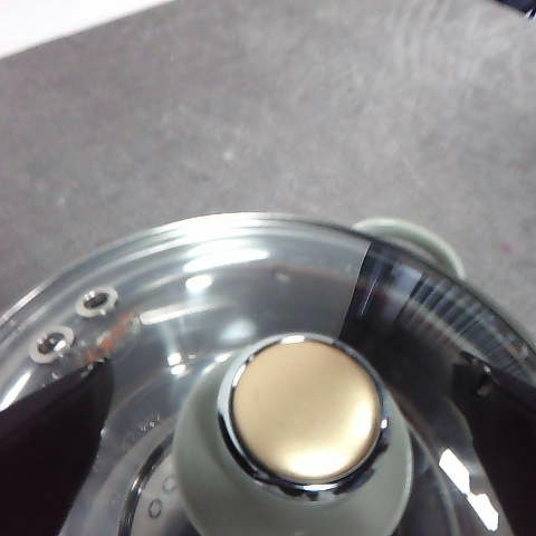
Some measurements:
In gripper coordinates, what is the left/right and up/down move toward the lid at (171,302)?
Left: 5.1 centimetres / down: 2.1 centimetres.

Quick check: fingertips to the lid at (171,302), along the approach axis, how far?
About 9.2 centimetres.

